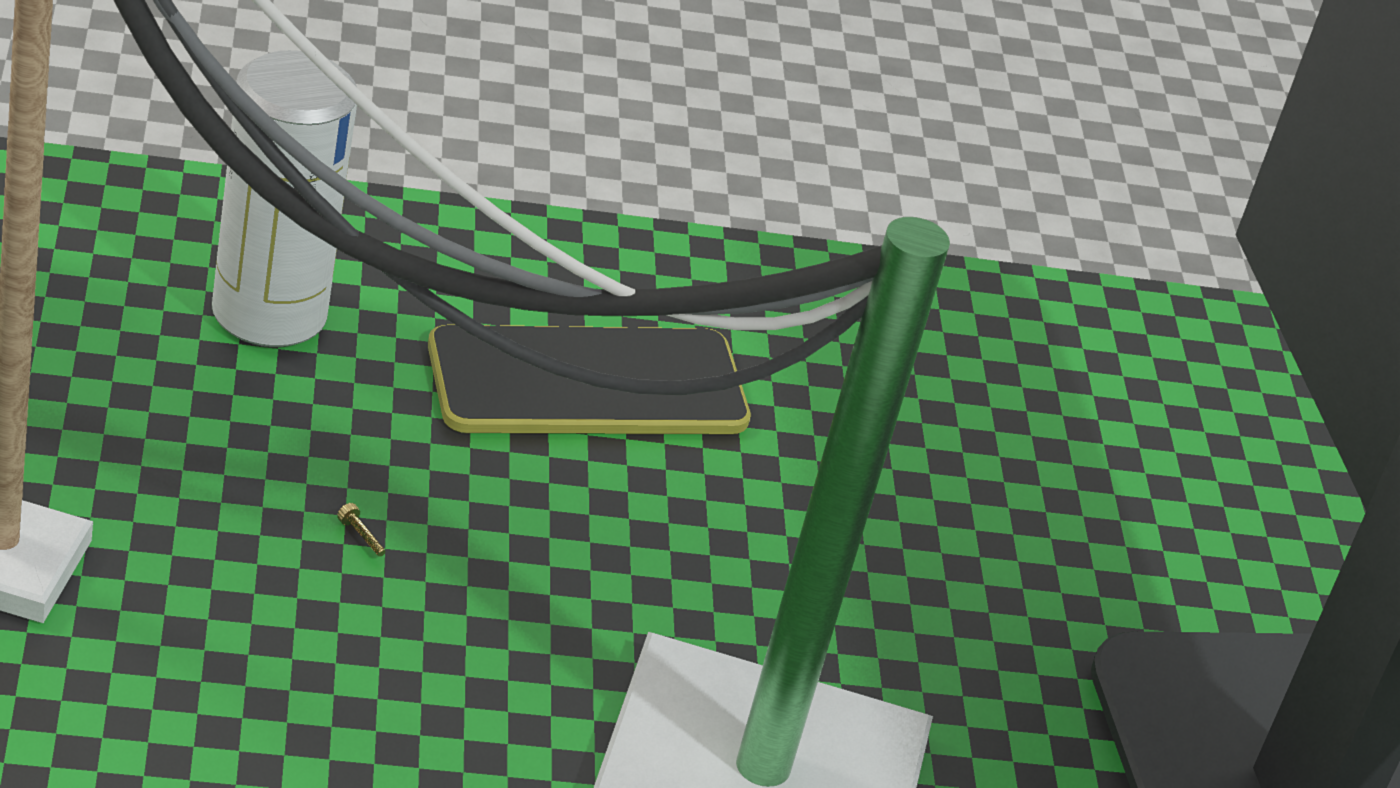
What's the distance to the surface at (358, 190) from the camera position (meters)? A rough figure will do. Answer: 1.1 meters.
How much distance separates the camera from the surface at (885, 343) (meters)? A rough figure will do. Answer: 1.1 meters.
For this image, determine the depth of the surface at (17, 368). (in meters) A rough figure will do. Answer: 1.2 meters.
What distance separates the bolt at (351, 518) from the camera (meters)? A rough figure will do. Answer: 1.3 meters.
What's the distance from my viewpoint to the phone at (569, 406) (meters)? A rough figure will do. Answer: 1.4 meters.
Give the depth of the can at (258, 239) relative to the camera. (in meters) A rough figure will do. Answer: 1.4 meters.
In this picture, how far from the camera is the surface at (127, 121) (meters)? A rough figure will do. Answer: 2.8 meters.
